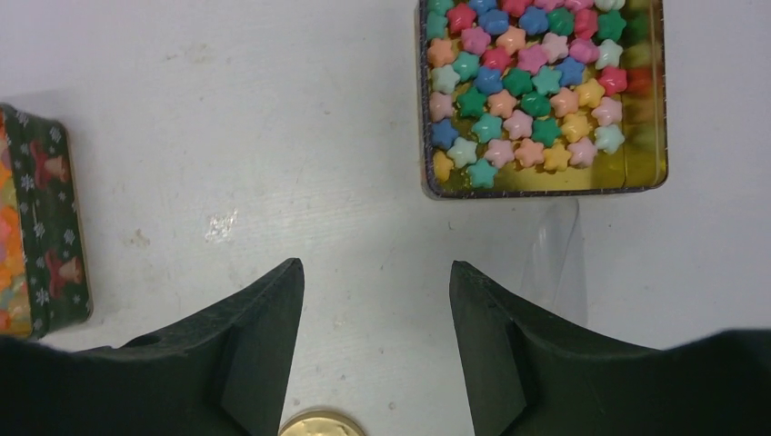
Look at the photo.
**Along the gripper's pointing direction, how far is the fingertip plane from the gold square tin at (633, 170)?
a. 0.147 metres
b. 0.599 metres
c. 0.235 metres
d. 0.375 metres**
a.

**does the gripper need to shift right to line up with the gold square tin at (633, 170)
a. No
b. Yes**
b.

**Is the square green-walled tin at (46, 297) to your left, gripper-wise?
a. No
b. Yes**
b.

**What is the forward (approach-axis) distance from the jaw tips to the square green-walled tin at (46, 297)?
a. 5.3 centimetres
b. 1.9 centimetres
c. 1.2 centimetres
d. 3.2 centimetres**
a.

